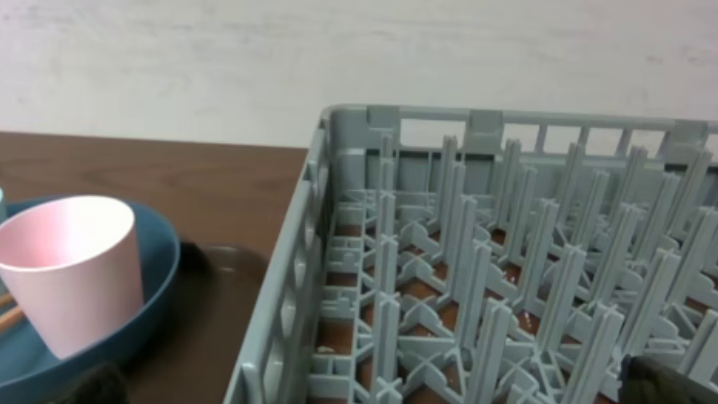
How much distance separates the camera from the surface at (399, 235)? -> 42.0 centimeters.
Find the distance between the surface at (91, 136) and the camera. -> 63.3 centimeters.
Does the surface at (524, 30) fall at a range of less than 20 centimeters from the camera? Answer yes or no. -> No.
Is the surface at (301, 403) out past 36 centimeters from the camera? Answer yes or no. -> No.
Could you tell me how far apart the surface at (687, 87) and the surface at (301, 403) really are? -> 52.8 centimeters.
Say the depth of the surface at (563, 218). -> 43.2 centimeters.
